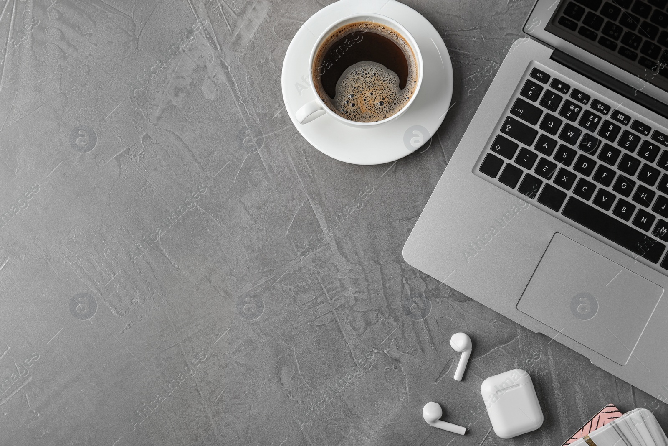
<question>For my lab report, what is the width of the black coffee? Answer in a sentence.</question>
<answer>I'd say 3.2 inches.</answer>
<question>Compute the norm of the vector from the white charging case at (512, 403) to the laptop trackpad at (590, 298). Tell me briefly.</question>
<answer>Roughly 4.3 inches.</answer>
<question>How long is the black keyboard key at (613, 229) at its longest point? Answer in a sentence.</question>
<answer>I'd put the black keyboard key at (613, 229) at 3.4 inches.</answer>
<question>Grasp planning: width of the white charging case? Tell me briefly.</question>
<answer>About 1.7 inches, judging by the image.</answer>
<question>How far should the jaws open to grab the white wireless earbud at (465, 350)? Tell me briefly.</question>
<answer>0.7 inches</answer>
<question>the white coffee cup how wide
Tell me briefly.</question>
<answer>Close to 3.5 inches.</answer>
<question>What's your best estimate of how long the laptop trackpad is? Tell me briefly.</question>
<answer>Estimated 4.0 inches.</answer>
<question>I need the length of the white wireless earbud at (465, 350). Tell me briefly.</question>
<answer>About 1.6 inches, I think.</answer>
